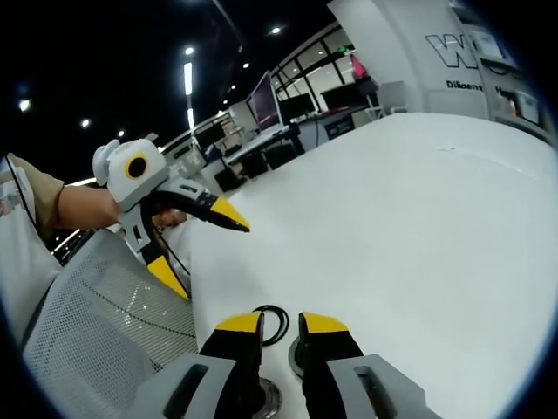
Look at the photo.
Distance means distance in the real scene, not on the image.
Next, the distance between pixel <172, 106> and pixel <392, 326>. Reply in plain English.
From pixel <172, 106> to pixel <392, 326> it is 166.2 in.
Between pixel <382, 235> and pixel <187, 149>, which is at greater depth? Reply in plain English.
Between pixel <382, 235> and pixel <187, 149>, the one lying at greater depth is pixel <187, 149>.
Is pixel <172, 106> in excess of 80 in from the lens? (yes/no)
yes
